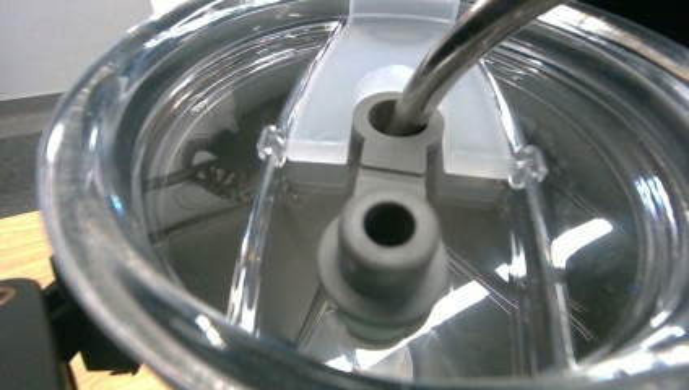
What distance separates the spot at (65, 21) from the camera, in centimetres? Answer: 129.5
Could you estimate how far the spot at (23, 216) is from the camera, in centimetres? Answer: 36.2
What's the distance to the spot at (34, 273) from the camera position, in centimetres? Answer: 32.2
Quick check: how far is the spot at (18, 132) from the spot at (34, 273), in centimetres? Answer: 148.0
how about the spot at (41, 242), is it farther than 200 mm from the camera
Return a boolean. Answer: true
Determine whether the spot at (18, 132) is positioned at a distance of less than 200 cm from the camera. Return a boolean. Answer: true
